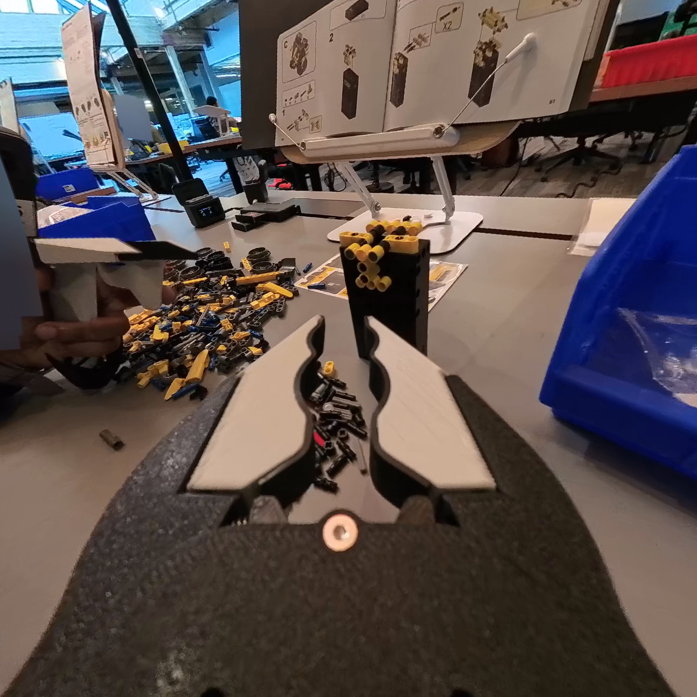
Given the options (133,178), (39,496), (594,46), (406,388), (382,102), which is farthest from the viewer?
(133,178)

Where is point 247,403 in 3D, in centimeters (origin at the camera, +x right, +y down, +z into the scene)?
(-2.9, 1.6, 8.5)

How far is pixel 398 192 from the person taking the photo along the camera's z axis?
3056 millimetres

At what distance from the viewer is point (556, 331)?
0.26 metres

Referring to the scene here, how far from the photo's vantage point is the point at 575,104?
0.824 feet

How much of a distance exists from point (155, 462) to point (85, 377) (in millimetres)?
286

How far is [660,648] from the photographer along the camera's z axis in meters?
0.11

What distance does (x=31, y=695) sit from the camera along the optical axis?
39mm

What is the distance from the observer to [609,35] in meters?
0.23

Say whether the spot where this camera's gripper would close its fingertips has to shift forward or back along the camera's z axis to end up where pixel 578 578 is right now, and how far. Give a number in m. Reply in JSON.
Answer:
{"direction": "back", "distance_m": 0.103}

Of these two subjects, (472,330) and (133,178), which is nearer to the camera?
(472,330)

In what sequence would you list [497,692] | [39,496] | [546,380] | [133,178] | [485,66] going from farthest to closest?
1. [133,178]
2. [485,66]
3. [39,496]
4. [546,380]
5. [497,692]

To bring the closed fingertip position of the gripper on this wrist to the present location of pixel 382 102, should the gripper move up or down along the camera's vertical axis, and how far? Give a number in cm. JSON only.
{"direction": "up", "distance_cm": 26.8}

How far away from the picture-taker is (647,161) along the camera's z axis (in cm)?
271.0

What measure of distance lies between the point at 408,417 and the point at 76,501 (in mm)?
252

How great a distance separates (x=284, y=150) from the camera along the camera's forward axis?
0.44 meters

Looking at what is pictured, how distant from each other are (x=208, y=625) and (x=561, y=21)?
0.42 metres

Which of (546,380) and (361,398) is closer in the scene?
(546,380)

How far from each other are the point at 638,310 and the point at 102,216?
72.5 cm

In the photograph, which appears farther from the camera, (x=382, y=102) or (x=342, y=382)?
(x=382, y=102)

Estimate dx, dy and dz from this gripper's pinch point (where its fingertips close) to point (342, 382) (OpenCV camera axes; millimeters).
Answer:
(-5, 43, 88)

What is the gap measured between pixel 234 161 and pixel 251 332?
11.598 ft

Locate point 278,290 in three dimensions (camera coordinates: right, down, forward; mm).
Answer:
(-88, -73, 369)

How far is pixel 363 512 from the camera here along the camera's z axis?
0.17 m

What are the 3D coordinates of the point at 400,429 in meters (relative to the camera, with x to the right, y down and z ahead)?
(0.014, 0.021, 0.077)

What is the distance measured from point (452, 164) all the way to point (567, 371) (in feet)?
7.02

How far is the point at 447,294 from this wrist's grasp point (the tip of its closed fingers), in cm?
21.0
